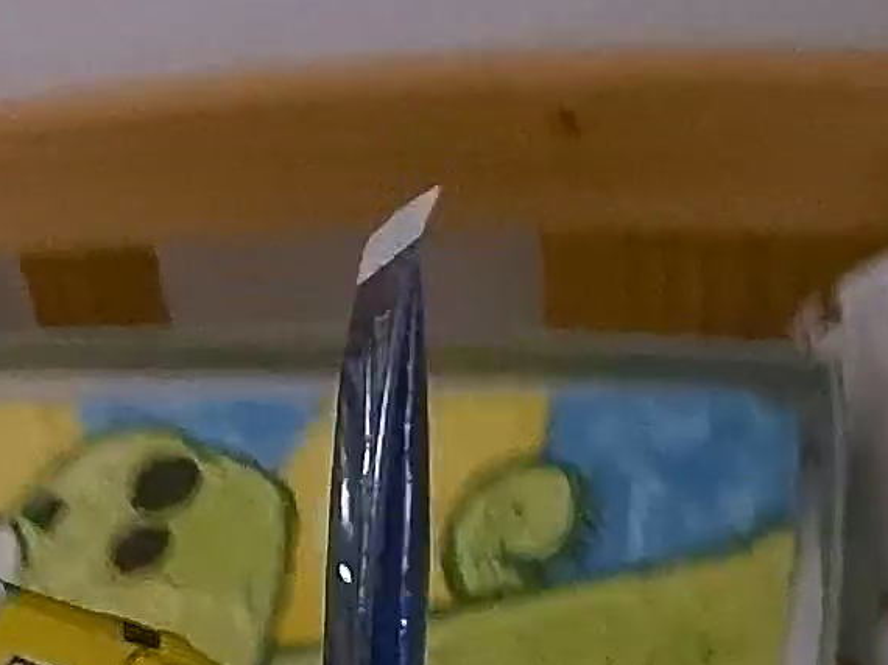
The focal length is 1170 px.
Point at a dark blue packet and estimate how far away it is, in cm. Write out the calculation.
Location: (373, 640)
Endpoints: (327, 629), (425, 630)
Span in pixels = √((425 - 327)² + (630 - 629)²) = 98 px
Actual span ≈ 1.3 cm
Distance = focal length · actual span / span in pixels = 1170 · 1.3 / 98 = 15.5 cm
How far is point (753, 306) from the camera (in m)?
0.36
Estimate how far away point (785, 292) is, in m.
0.35
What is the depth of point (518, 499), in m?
0.30
